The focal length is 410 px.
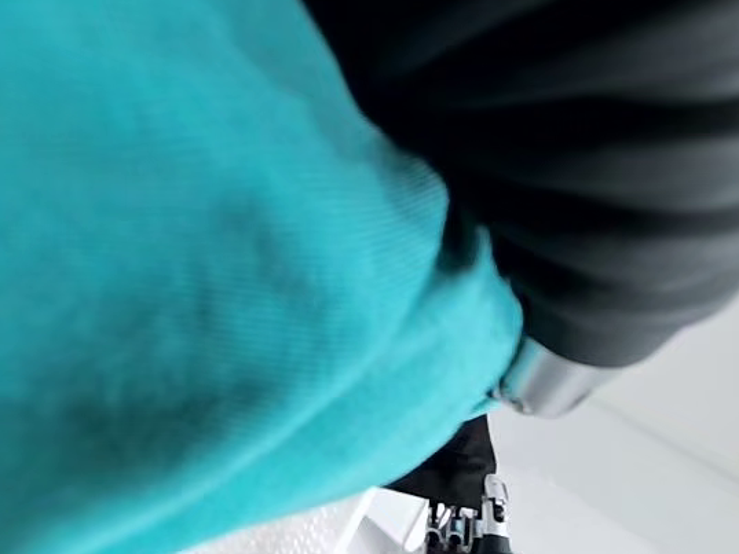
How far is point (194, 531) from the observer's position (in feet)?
0.201

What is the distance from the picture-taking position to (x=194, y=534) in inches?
2.42

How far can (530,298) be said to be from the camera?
0.244 feet

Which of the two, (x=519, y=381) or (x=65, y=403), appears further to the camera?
(x=519, y=381)

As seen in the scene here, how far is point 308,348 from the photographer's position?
0.054 meters

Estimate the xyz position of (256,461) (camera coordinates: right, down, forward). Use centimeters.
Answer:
(-1.7, 2.8, 6.1)

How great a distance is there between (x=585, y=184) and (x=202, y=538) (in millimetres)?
77

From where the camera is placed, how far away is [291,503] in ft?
0.221

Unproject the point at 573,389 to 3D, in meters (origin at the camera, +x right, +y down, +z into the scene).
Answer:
(0.041, 0.023, 0.084)

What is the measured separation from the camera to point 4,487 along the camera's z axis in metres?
0.048

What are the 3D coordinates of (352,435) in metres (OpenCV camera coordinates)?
(-0.003, 0.025, 0.065)

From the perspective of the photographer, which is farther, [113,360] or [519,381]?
[519,381]

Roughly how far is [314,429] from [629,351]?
0.058m

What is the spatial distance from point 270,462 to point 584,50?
6.9 centimetres

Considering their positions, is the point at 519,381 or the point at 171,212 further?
the point at 519,381

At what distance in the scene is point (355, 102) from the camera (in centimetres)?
6.5

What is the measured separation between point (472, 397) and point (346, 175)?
0.049 m

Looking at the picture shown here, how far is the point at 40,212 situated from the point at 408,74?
51mm

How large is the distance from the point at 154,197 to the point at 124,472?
3.5 cm

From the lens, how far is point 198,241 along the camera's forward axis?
0.173ft

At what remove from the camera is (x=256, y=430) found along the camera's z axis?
5.4 cm
